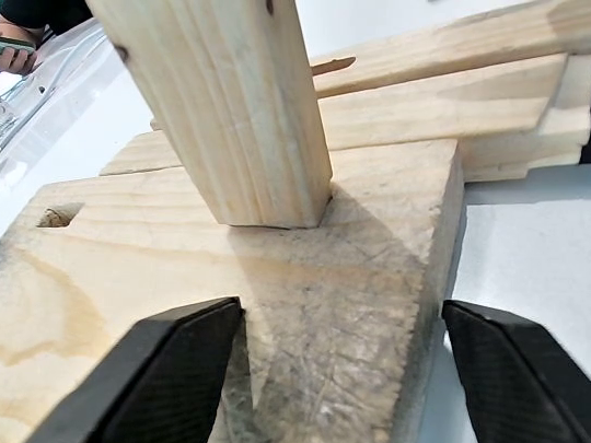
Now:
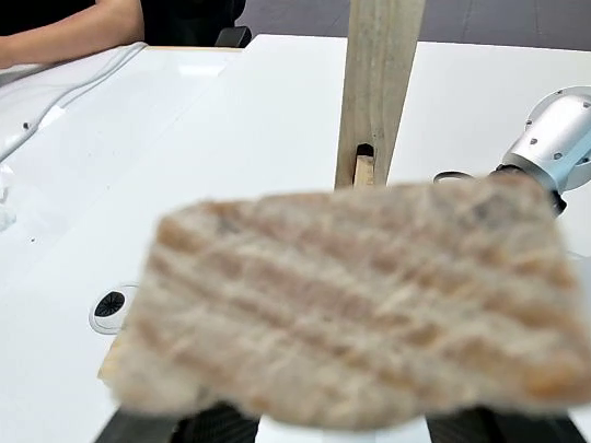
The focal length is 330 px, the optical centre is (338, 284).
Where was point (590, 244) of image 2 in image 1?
out of view
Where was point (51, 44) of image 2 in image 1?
out of view
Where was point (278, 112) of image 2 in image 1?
out of view
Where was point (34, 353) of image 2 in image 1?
out of view
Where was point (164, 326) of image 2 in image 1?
moved
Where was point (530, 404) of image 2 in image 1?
moved
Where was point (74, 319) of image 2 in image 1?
out of view
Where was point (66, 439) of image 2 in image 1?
out of view
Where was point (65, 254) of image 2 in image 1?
out of view
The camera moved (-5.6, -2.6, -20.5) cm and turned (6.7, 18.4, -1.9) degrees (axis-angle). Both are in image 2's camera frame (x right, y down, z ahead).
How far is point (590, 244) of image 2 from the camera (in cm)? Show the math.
Same point in image 1: out of view, so can't triangulate
Estimated depth ≈ 33.9 cm
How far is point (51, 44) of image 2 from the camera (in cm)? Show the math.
Same point in image 1: out of view, so can't triangulate
Estimated depth ≈ 65.5 cm
